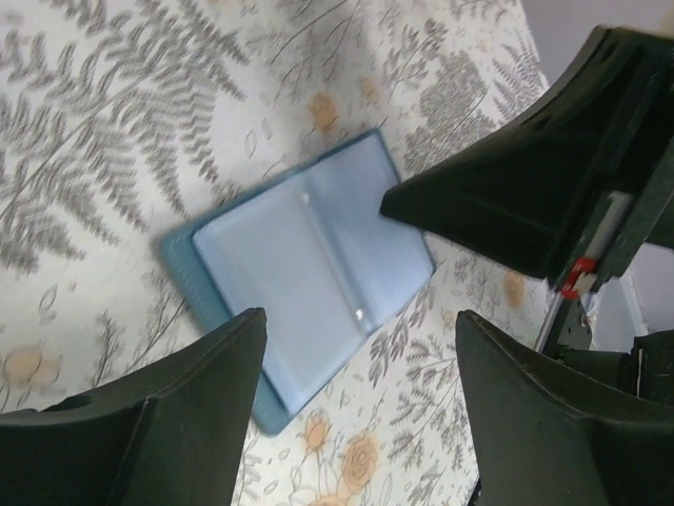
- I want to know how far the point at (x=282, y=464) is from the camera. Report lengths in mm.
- 218 millimetres.
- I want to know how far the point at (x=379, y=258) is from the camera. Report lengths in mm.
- 268 millimetres.
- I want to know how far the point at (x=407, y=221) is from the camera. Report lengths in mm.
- 214 millimetres.
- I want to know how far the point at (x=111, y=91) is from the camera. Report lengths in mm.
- 182 millimetres.
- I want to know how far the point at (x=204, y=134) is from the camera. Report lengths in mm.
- 207 millimetres.
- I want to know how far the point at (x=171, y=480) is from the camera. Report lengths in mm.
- 79 millimetres.
